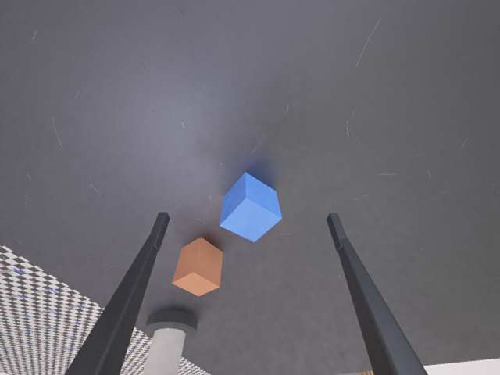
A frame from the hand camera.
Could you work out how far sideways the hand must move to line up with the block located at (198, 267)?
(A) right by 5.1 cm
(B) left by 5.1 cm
B
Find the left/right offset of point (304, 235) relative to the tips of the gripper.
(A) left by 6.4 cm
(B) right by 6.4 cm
B
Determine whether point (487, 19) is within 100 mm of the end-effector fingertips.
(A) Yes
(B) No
B
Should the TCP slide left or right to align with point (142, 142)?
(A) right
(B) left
B
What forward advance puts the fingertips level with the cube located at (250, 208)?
1.8 cm
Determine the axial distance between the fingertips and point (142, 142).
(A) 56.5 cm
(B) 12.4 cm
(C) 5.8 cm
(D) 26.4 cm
C
